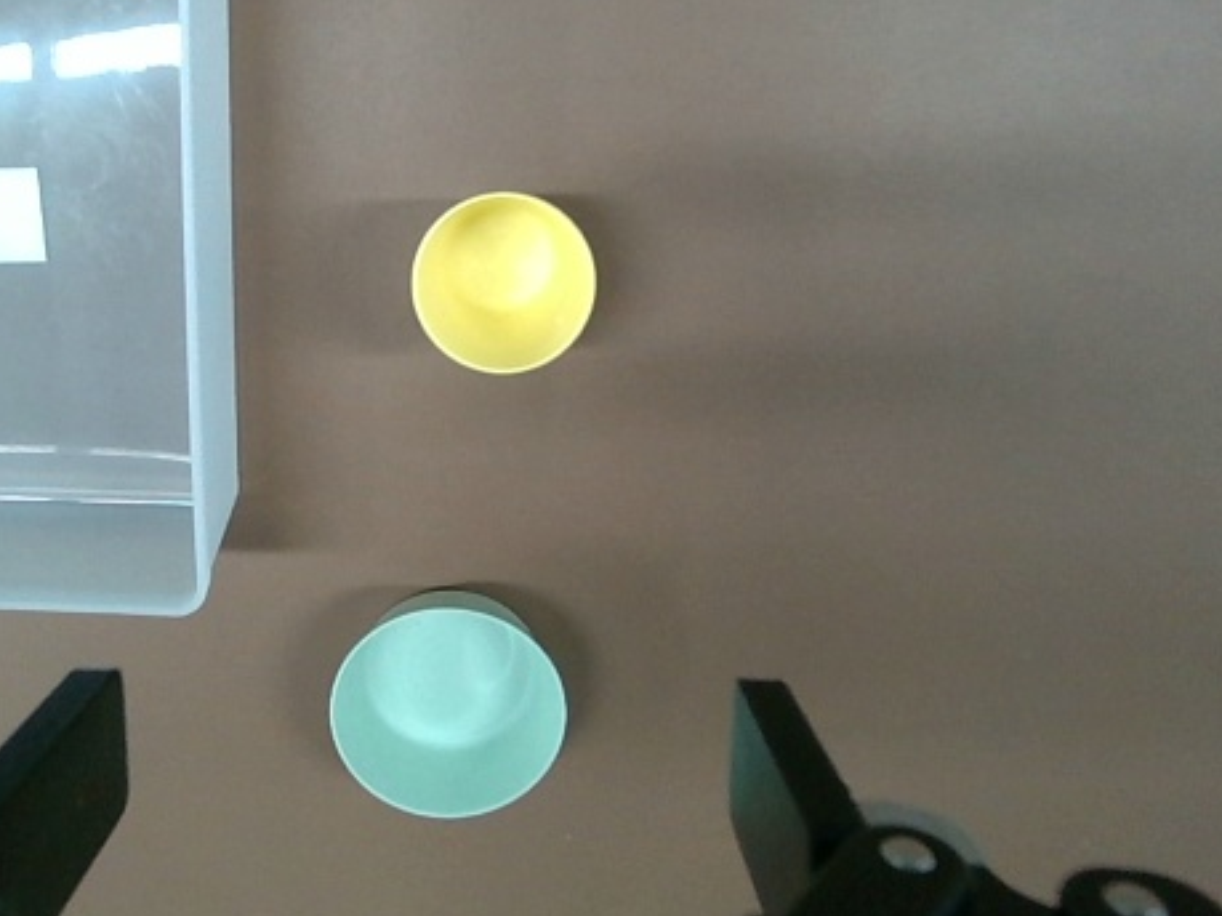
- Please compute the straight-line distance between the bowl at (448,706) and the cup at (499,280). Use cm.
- 23.9 centimetres
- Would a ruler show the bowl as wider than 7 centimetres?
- yes
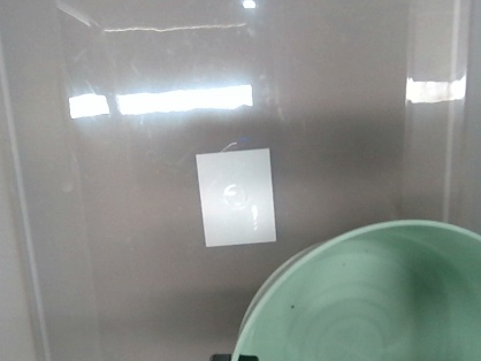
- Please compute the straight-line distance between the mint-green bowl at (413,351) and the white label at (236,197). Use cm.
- 11.1 centimetres
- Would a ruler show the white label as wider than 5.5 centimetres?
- no
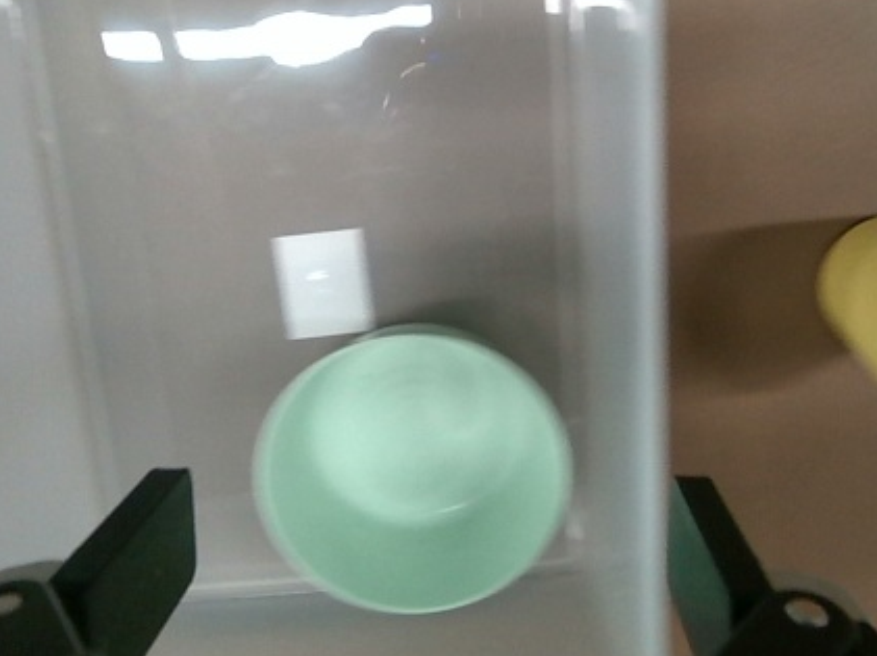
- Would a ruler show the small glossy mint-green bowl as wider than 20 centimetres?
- no
